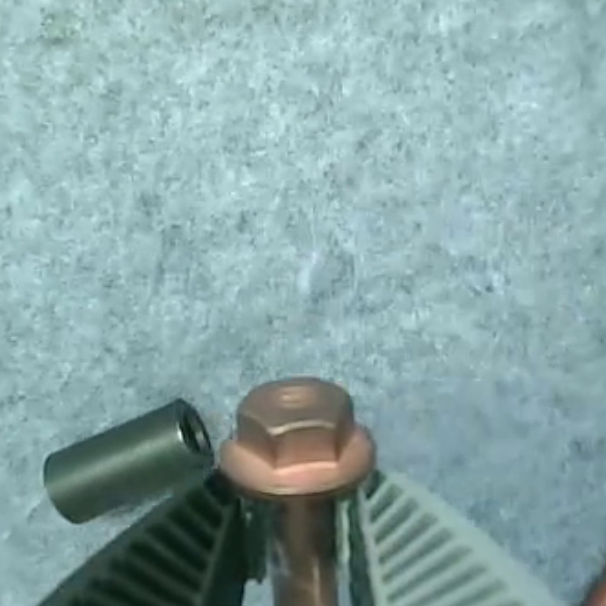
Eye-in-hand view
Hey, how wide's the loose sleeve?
0.018 meters
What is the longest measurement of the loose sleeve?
0.037 meters
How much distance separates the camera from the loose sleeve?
0.180 meters
